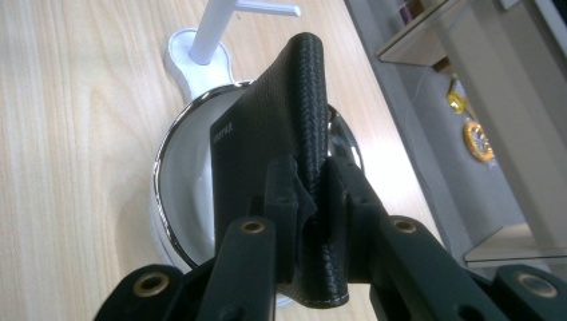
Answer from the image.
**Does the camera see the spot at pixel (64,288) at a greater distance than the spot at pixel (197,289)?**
Yes.

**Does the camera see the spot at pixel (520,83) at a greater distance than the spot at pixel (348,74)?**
Yes.

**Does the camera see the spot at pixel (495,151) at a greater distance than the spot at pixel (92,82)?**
Yes.

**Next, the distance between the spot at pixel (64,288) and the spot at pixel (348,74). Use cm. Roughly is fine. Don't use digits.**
Thirty-seven centimetres.

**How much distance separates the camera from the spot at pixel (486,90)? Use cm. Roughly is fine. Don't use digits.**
One hundred twenty-five centimetres.

